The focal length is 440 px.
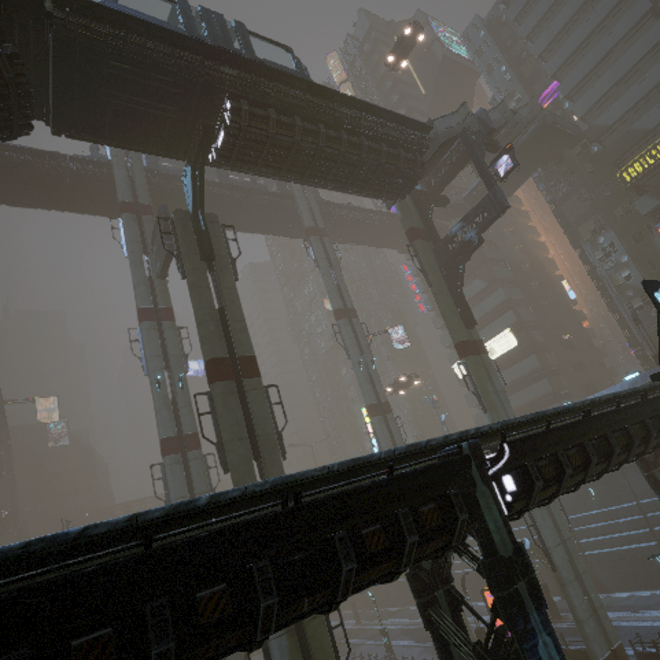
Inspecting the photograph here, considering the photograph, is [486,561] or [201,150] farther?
[201,150]

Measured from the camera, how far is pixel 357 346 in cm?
3740

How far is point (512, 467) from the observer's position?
33.3 feet

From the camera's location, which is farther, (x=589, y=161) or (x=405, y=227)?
(x=589, y=161)

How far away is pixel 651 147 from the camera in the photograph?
120 ft

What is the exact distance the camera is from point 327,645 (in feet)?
49.5

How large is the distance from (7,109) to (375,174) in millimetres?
15770

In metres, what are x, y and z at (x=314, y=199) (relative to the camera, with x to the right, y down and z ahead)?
(-1.22, -12.84, 44.68)

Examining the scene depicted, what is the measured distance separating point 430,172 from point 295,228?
19177 mm

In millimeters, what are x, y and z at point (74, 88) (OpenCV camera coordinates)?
(-9499, -9067, 18086)

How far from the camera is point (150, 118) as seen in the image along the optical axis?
19901mm

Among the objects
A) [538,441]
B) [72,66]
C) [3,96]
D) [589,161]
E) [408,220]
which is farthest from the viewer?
[589,161]

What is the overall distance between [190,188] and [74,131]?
4715mm

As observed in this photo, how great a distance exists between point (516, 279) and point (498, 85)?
2269cm

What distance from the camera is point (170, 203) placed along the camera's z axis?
40688mm

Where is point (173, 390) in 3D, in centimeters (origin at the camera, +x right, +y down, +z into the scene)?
(-982, 393, 2893)

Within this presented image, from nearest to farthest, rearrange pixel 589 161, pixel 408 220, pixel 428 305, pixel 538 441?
pixel 538 441, pixel 408 220, pixel 589 161, pixel 428 305

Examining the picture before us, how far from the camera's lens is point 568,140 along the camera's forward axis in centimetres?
4207

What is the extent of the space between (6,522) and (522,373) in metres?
86.2

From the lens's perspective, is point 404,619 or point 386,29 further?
point 386,29

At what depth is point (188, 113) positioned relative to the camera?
20.1 m

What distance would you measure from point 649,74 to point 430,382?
52515 millimetres

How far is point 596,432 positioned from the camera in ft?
39.0
